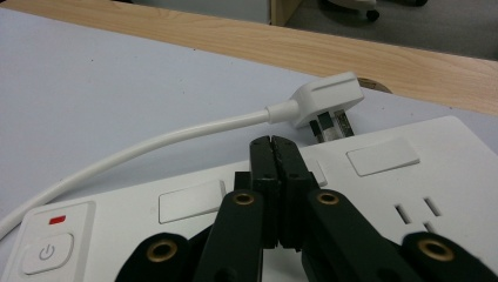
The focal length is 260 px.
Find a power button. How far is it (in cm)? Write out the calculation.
Pixel: (48, 253)
Edge pixels: (23, 260), (71, 248)
Size in the image = sqrt((71 - 23)^2 + (260 - 248)^2) = 49 px
Physical size: about 1.9 cm
Depth = focal length * physical size / size in the image = 260 * 1.9 / 49 = 10.1 cm
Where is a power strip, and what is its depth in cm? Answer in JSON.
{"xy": [412, 172], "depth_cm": 11.1}
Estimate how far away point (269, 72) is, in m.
0.204
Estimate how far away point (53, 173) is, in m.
0.157
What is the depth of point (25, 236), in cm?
10.6
